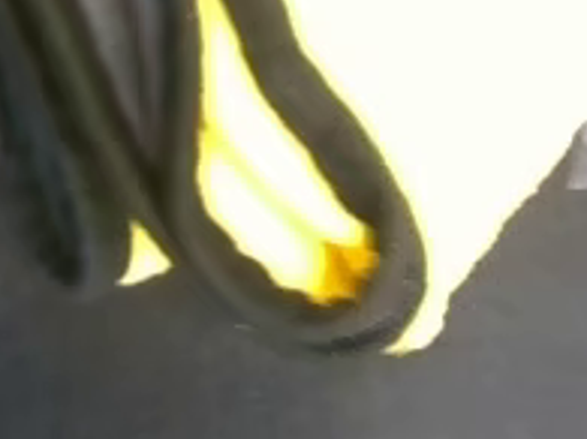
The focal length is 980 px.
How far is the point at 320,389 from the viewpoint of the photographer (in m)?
0.231

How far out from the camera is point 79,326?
0.189 metres

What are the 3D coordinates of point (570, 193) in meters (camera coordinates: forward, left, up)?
(0.268, -0.069, 0.006)

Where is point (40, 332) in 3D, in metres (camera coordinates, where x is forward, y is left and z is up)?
(0.184, 0.050, -0.022)

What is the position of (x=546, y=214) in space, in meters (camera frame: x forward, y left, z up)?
(0.264, -0.063, 0.001)

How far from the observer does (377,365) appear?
9.49 inches

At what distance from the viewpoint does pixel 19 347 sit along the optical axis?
183 mm

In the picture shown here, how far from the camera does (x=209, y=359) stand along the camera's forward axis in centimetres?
21.0

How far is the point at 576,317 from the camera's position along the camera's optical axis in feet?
0.919

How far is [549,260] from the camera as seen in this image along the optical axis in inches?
10.55

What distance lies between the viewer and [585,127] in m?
0.264

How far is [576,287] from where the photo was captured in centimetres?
27.7
